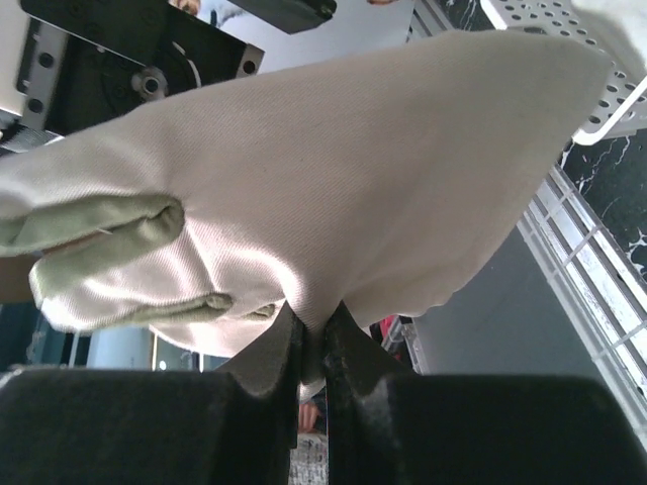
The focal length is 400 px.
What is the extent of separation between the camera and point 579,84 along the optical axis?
5.24 inches

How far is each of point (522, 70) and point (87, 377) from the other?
139 mm

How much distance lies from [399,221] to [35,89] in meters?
0.167

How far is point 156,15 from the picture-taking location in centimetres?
17.0

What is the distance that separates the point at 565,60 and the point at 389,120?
0.069 metres

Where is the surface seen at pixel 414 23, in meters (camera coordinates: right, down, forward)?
(0.162, -0.399, 0.703)

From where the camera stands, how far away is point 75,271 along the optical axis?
115 millimetres

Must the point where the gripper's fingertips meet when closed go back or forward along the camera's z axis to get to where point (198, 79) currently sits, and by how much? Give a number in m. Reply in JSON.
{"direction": "forward", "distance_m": 0.046}

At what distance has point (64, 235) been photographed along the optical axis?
0.110 m

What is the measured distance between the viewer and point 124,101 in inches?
7.36

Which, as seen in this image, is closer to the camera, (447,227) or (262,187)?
(262,187)

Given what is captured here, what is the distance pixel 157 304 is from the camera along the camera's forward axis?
0.124 metres

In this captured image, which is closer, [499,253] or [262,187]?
[262,187]

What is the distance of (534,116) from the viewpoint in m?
0.131

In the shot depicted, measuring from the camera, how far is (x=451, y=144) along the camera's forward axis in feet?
0.401

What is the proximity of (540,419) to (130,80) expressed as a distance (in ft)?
0.687

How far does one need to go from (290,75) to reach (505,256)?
1.564 feet

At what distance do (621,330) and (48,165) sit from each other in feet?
1.425

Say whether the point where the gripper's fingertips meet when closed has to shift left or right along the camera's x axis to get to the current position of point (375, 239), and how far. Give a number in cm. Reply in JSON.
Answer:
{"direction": "right", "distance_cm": 1.8}

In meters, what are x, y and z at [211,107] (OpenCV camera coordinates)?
(-0.030, -0.037, 0.105)

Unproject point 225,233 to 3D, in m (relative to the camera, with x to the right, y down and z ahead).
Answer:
(-0.028, -0.004, 0.111)

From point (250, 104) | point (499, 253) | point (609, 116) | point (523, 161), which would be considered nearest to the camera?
point (250, 104)

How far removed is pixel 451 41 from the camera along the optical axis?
0.370ft

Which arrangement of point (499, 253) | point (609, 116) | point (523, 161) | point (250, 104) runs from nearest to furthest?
1. point (250, 104)
2. point (523, 161)
3. point (609, 116)
4. point (499, 253)

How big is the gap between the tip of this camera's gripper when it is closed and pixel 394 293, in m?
0.030

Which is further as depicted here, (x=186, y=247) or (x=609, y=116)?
(x=609, y=116)

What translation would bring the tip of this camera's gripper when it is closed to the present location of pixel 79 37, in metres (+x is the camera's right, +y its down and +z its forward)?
(-0.104, -0.110, 0.021)
